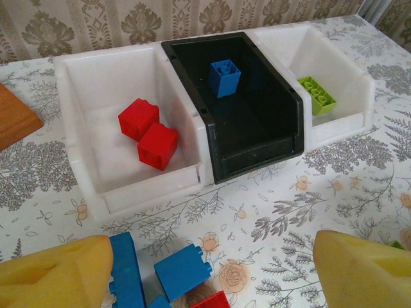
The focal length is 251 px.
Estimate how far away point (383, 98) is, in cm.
43.1
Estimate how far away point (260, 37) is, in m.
0.35
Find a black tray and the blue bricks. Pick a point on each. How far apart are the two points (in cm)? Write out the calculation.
Black tray: pixel (257, 154), depth ≈ 27.7 cm
Blue bricks: pixel (183, 269), depth ≈ 21.1 cm
Gap across the image ≈ 12.3 cm
Depth gap = 27.7 - 21.1 = 6.6 cm
Distance = √(gap across the image² + depth gap²) = √(12.3² + 6.6²) = 14.0 cm
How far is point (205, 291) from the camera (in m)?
0.23
